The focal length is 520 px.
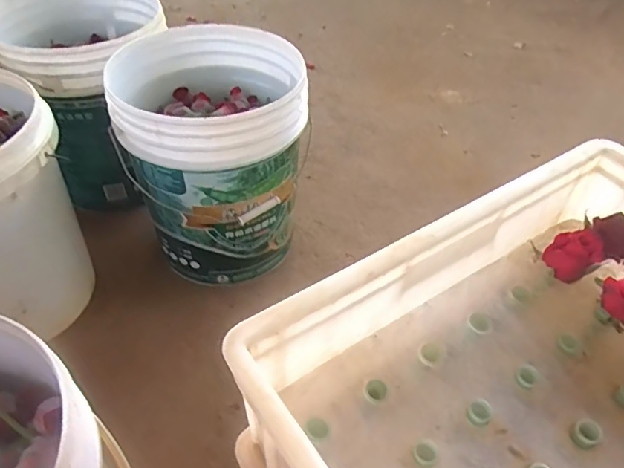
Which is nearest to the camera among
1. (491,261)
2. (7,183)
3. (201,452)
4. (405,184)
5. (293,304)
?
(293,304)

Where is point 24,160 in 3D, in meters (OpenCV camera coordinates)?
(-0.372, -0.096, 0.674)

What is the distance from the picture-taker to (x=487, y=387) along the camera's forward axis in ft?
1.373

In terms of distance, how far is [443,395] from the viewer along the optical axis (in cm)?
41.3

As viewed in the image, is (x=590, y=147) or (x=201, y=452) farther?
(x=201, y=452)

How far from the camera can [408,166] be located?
123.2cm

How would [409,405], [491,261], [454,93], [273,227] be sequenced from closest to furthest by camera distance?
[409,405] < [491,261] < [273,227] < [454,93]

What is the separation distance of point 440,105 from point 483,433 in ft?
4.143

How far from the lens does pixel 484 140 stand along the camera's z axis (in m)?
1.324

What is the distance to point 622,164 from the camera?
0.504 m

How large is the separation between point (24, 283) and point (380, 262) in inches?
23.82

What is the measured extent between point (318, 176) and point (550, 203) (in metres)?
0.782

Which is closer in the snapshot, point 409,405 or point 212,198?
point 409,405

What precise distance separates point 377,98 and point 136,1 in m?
0.726

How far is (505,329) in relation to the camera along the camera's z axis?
455mm

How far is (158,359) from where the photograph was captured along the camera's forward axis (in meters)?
0.869

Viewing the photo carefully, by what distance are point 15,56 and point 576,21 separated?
75.55 inches

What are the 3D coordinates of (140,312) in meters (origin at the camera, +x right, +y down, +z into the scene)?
(-0.316, 0.145, 0.961)

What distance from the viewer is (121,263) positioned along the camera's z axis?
105.1 cm

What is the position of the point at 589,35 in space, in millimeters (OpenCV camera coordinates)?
(996, -713, 1870)

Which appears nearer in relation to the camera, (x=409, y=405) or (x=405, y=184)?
(x=409, y=405)

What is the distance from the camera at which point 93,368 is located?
0.879 meters

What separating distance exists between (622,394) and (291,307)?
0.280 m
